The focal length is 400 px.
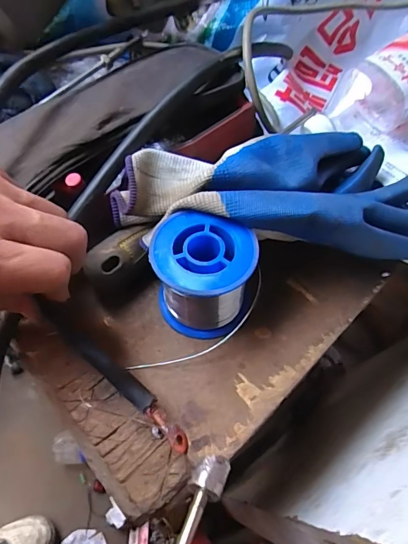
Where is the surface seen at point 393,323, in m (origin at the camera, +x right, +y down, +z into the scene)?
(0.415, 0.113, 0.867)

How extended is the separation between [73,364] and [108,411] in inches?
1.62

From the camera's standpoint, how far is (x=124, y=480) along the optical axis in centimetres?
23.7

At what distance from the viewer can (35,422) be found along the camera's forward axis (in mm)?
1027

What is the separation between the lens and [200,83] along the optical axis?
0.291m

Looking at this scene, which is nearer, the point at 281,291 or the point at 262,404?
the point at 262,404

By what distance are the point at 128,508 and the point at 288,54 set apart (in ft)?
1.270

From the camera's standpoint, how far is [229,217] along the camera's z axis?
0.242 m

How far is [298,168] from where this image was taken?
276 mm

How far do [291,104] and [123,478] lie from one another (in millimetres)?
355

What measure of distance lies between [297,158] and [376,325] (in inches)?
29.16

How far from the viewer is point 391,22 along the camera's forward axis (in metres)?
0.439

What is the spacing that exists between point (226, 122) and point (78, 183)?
12.2cm

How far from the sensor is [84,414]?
25.6 cm

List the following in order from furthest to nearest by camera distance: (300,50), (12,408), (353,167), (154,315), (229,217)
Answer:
(12,408)
(300,50)
(353,167)
(154,315)
(229,217)

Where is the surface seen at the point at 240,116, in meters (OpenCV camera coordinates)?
(0.029, -0.121, 0.309)

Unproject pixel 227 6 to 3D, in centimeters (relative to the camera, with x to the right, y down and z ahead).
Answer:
(2.3, -26.0, 38.7)

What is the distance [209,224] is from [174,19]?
11.00 inches

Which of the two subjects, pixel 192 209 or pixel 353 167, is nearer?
pixel 192 209

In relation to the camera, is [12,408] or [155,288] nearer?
[155,288]

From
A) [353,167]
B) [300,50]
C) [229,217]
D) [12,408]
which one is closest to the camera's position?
[229,217]

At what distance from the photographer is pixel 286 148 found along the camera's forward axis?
0.278 meters

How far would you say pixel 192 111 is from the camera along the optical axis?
29.8 cm
